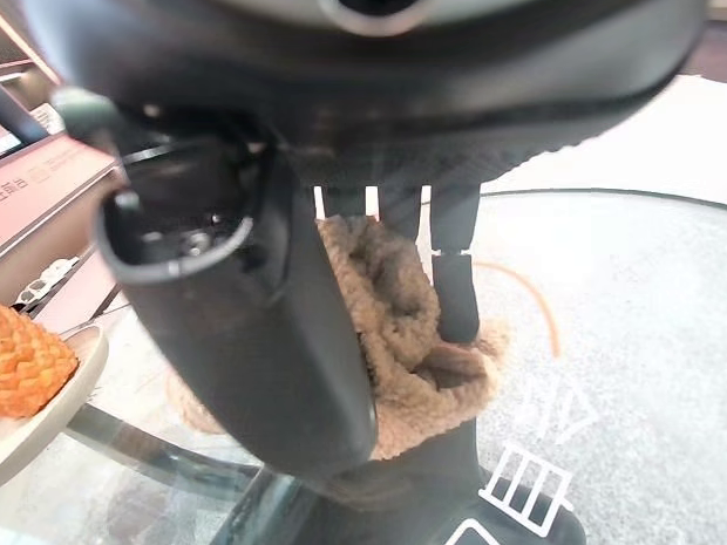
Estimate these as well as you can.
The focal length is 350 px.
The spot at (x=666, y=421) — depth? Around 0.105 m
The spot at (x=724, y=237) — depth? Around 0.147 m
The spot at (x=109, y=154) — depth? Around 0.052 m
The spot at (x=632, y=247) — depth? Around 0.157 m
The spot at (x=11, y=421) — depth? Around 0.301 m
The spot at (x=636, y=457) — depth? Around 0.102 m
